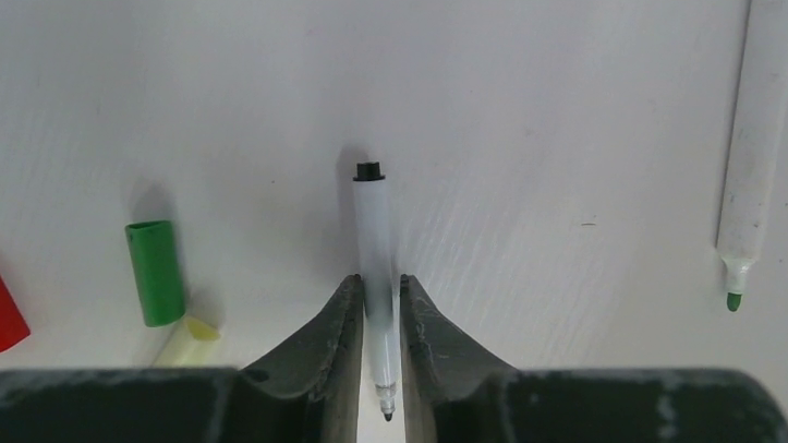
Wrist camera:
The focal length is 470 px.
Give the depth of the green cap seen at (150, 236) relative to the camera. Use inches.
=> about 5.3 in
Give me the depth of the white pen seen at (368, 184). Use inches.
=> about 5.5 in
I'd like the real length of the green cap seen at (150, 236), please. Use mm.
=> about 31 mm
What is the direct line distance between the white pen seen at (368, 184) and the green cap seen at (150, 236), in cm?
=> about 6.4 cm
